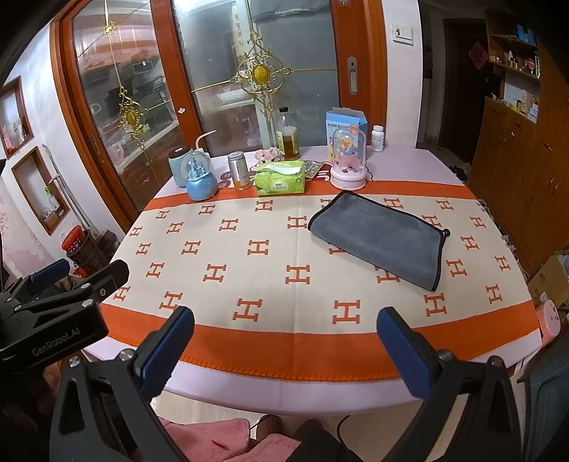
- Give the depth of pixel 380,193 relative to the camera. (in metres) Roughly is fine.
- approx. 0.57 m
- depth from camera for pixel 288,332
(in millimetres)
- approx. 342 mm
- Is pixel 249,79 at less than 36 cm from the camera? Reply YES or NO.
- NO
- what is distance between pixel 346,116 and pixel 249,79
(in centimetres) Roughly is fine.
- approx. 42 cm
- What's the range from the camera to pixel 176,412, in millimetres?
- approx. 794 mm
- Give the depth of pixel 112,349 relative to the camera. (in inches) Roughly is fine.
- approx. 13 in
